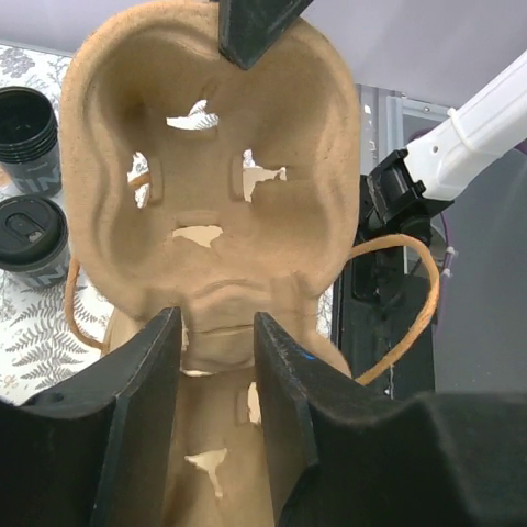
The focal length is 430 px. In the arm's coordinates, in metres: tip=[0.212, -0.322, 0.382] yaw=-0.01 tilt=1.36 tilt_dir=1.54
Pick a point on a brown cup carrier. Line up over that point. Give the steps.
Brown cup carrier: pixel (152, 63)
Where the gripper would land: (215, 319)
Gap right in the picture ≈ -0.026 m
Gap up in the picture ≈ 0.073 m
Picture right, in the arm's axes = (cos(yaw), sin(yaw)) = (cos(-0.01), sin(-0.01)) = (1.000, -0.010)
Picture up, in the arm's axes = (-sin(yaw), cos(yaw)) = (0.010, 1.000)
Move = gap right × picture right + gap up × picture up = -0.026 × (1.000, -0.010) + 0.073 × (0.010, 1.000) = (-0.025, 0.073) m
New position = tip + move = (0.212, -0.322) + (-0.025, 0.073) = (0.187, -0.249) m
Distance to move = √((-0.025)² + 0.073²) = 0.077 m
Lined up before the move (within 0.02 m)? 0.077 ≥ 0.02, so no
